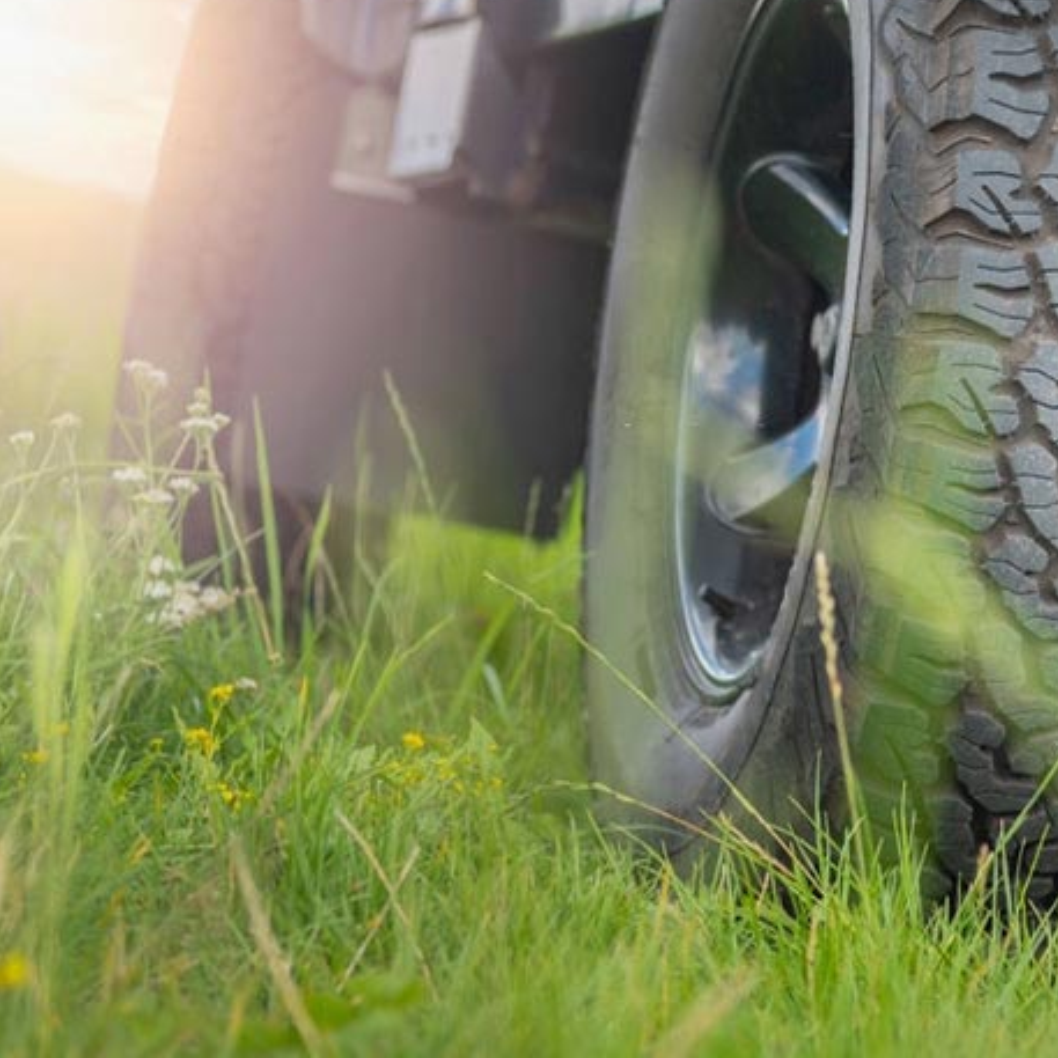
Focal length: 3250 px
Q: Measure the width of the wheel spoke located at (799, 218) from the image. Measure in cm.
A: About 6 cm.
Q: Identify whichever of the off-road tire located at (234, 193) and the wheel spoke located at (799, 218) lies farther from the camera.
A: The off-road tire.
